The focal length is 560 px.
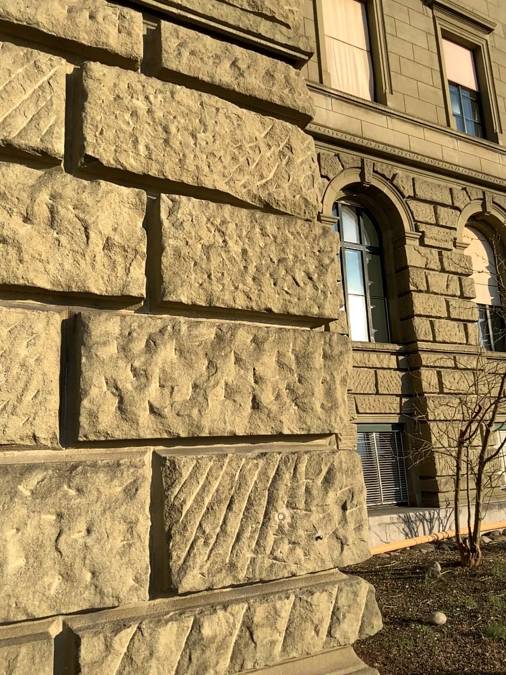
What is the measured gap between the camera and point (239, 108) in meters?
2.53

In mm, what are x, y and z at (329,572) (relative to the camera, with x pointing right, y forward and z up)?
(300, 2170, -937)

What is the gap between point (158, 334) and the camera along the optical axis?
6.66 feet

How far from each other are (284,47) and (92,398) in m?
1.95

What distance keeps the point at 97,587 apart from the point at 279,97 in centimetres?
219

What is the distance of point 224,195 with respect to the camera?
2.37 metres

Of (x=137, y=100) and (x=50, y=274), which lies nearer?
(x=50, y=274)

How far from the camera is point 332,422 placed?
2289mm

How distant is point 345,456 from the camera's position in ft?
7.47

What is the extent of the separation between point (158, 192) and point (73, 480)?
1.12 m

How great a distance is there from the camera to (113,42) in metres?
2.24

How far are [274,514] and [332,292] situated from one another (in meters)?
0.97

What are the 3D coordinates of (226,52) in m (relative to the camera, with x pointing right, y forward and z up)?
(-0.11, 2.53, 1.25)

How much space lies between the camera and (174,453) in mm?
2006

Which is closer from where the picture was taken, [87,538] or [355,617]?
[87,538]

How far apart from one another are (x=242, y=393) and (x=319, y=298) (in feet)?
1.91

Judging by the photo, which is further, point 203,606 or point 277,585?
point 277,585

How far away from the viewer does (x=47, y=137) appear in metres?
2.03

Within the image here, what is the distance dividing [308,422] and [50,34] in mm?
1789

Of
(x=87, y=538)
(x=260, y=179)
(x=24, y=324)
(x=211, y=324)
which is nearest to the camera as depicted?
(x=87, y=538)

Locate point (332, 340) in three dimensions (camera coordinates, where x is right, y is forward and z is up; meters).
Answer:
(0.34, 2.39, -0.04)

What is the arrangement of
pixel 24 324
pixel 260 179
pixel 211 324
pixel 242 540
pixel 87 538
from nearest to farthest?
pixel 87 538
pixel 24 324
pixel 242 540
pixel 211 324
pixel 260 179

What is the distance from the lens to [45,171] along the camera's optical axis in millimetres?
1985
